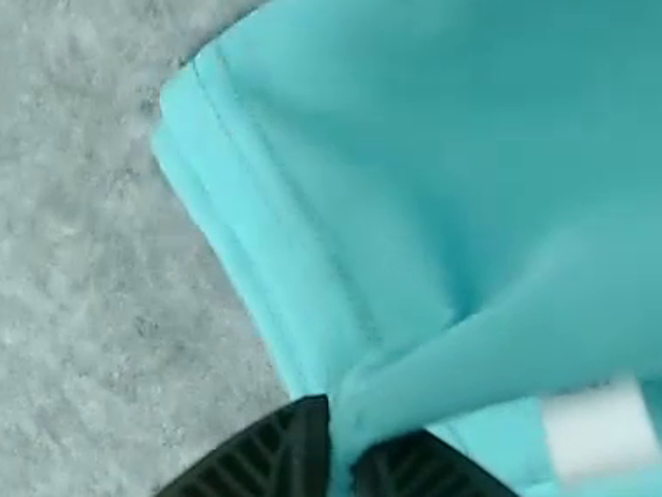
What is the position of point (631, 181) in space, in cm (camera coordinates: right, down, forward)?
(5.7, -1.3, 15.1)

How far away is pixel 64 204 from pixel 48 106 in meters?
0.023

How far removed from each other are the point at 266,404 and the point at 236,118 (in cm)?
6.9

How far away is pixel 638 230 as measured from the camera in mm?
150

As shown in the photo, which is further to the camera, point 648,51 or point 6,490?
point 6,490

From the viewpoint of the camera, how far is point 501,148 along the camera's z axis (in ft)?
0.509

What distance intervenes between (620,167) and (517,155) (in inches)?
0.77

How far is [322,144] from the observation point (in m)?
0.162

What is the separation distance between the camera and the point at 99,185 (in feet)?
0.621

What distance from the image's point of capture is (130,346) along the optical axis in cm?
19.7

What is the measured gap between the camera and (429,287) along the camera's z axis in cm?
15.8

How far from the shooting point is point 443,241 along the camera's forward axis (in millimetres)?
159

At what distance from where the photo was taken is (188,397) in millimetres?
195

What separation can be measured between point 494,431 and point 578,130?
6.2 cm

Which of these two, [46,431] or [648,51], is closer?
[648,51]

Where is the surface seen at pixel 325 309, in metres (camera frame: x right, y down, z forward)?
(-0.001, 0.012, 0.161)

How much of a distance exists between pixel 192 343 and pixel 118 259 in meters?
0.027

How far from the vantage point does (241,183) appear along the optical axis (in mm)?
166

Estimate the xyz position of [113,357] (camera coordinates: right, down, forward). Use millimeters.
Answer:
(-53, 27, 198)

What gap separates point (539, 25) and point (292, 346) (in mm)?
80
